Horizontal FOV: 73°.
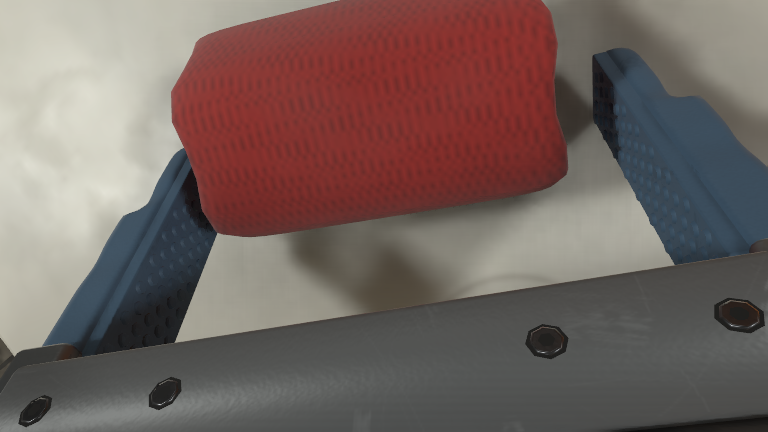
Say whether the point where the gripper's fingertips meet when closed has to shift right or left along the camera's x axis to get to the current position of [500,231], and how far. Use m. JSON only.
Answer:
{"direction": "right", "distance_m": 0.033}

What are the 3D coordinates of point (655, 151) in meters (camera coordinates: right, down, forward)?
(0.053, -0.013, 0.103)

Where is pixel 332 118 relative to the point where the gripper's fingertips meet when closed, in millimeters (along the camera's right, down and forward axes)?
(-14, 4, -40)

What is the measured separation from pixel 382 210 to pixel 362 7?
1.87 inches

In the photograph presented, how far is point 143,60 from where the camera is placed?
0.580ft

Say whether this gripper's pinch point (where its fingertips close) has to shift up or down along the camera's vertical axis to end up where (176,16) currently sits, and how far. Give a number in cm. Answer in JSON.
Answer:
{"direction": "up", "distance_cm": 4.1}

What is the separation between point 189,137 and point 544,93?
0.257ft

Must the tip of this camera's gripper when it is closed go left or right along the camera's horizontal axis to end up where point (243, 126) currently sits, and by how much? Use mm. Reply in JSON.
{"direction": "left", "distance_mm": 34}

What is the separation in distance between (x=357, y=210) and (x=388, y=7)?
4.7 centimetres

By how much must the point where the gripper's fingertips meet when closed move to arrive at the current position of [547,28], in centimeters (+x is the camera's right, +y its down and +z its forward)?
(3.0, -1.3, -4.7)

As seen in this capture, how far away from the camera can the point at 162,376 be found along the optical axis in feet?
0.24

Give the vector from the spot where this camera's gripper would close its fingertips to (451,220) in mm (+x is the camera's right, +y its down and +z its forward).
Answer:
(19, 26, 13)

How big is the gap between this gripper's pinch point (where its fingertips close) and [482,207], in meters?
0.04

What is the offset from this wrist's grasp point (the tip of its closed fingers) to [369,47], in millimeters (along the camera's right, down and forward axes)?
(-6, -11, -42)

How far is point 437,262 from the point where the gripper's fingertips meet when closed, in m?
0.04

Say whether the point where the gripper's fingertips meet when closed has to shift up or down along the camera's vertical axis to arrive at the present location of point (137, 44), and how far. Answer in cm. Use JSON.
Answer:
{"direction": "up", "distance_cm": 3.3}

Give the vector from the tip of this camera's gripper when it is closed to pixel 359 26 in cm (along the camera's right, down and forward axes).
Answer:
(-0.8, -1.7, -3.7)

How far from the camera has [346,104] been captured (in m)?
0.11

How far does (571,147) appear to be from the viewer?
0.16 metres

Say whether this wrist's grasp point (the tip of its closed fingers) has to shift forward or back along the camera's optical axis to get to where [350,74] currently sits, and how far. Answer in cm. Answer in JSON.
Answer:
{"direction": "back", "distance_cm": 4.2}
